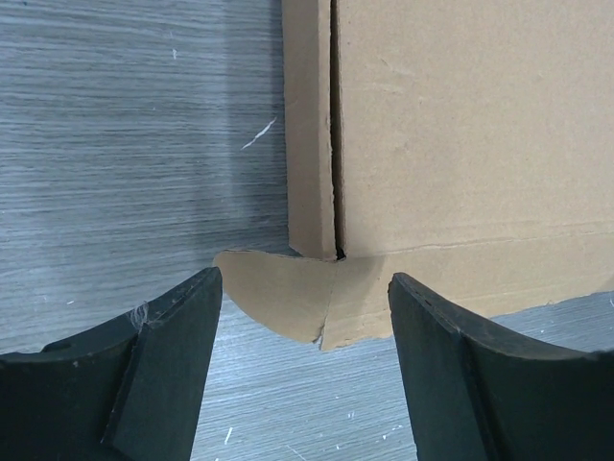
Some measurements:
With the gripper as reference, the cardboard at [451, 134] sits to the right.
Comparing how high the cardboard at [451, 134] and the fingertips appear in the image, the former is higher.
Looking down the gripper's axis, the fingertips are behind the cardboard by 5.6 centimetres.
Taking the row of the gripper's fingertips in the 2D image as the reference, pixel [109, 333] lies below it.
